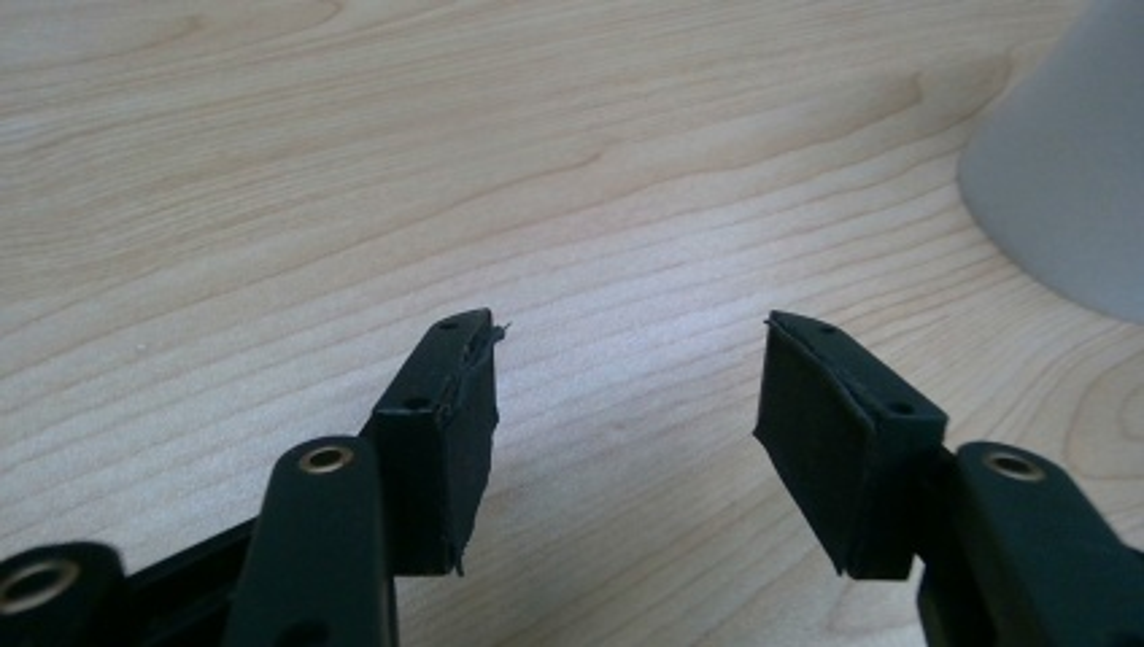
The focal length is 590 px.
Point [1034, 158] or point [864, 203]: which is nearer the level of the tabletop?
The one that's lower is point [864, 203].
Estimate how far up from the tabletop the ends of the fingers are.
To bring its tips level with the tabletop, the hand must descend 2.0 centimeters.
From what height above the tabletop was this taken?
The camera is 11.7 centimeters above the tabletop.
